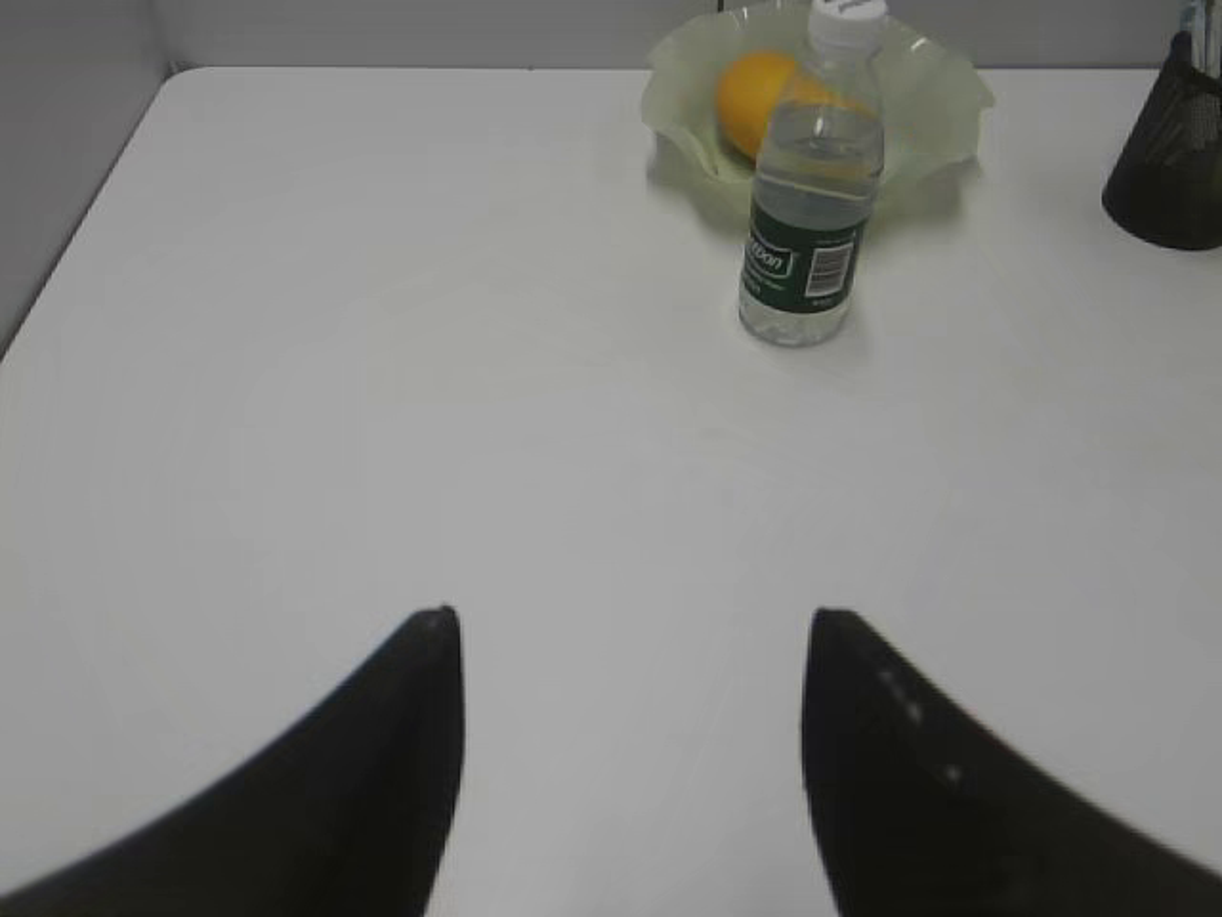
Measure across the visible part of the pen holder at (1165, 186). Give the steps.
True size ~ 9.9 cm
Edges: (1161, 69), (1161, 245)
Size in the image = 245 - 69 = 176 px
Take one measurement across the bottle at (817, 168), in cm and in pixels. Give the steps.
True size ~ 5.6 cm
Edges: (758, 155), (877, 183)
Size in the image = sqrt((877 - 758)**2 + (183 - 155)**2) = 122 px
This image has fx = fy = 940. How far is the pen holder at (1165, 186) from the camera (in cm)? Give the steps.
Depth = focal length * true size / size in the image = 940 * 9.9 / 176 = 52.9 cm
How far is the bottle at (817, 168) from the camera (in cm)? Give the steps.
Depth = focal length * true size / size in the image = 940 * 5.6 / 122 = 43.1 cm
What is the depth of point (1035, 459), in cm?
44.9
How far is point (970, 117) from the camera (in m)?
0.564
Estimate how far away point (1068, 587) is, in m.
0.402
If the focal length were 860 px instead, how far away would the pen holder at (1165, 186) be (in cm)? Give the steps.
Depth = focal length * true size / size in the image = 860 * 9.9 / 176 = 48.4 cm
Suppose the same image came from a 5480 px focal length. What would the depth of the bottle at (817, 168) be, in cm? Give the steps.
Depth = focal length * true size / size in the image = 5480 * 5.6 / 122 = 251.5 cm
